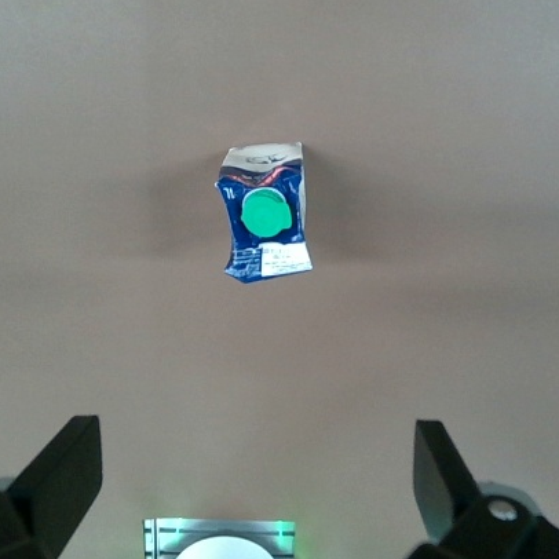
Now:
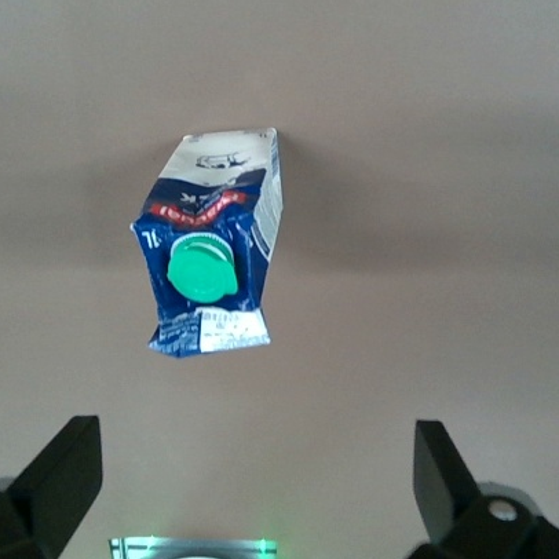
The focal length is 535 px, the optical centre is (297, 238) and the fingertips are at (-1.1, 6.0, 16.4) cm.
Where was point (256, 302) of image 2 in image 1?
[303, 237]
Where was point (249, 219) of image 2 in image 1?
[298, 178]
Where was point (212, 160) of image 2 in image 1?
[257, 159]
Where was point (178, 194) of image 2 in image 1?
[240, 173]
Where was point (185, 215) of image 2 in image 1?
[249, 182]
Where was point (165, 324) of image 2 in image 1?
[238, 253]
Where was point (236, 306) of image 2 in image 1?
[289, 240]
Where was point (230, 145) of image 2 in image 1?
[269, 150]
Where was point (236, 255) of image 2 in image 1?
[288, 203]
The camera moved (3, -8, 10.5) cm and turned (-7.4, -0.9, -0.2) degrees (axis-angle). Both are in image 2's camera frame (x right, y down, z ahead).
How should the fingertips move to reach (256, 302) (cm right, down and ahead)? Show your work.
Match in image 1: (303, 237)
Lens distortion: small
With the camera's turn undone = (303, 237) rotated by (7.4, 0.9, 0.2) degrees = (312, 168)
Shift in y = 168 − 302 = -134 px
Pixels from centre = 168 − 238 = -70 px
Depth = (focal length × move down − pixels from centre × move ahead) ÷ shift = (535 × (-8) − (-70) × 10.5) ÷ (-134) = (-4280 − (-735)) ÷ (-134) = -3545 ÷ (-134) = 26.5 cm
Right of the camera = (x − centre x) × depth ÷ focal length = (256 − 297) × 26.5 ÷ 535 = -2.0 cm
Down from the camera = (y − centre y) × depth ÷ focal length = (302 − 238) × 26.5 ÷ 535 = 3.2 cm
From the fingertips = (right, down, depth) − fingertips = (-2.0, 3.2, 26.5) − (-1.1, 6.0, 16.4) = (-0.9, -2.8, 10.1) cm
Is that point where the fingertips would close? no
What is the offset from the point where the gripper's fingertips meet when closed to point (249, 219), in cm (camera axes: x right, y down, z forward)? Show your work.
Match in image 1: (298, 178)
Lens distortion: small
With the camera's turn undone = (298, 178) rotated by (7.4, 0.9, 0.2) degrees = (307, 107)
Shift in y = 107 − 219 = -112 px
Pixels from centre = 107 − 238 = -131 px
Depth = (focal length × move down − pixels from centre × move ahead) ÷ shift = (535 × (-8) − (-131) × 10.5) ÷ (-112) = (-4280 − (-1375.5)) ÷ (-112) = -2904.5 ÷ (-112) = 25.9 cm
Right of the camera = (x − centre x) × depth ÷ focal length = (249 − 297) × 25.9 ÷ 535 = -2.3 cm
Down from the camera = (y − centre y) × depth ÷ focal length = (219 − 238) × 25.9 ÷ 535 = -0.9 cm
From the fingertips = (right, down, depth) − fingertips = (-2.3, -0.9, 25.9) − (-1.1, 6.0, 16.4) = (-1.2, -6.9, 9.5) cm
Is that point where the fingertips would close? no
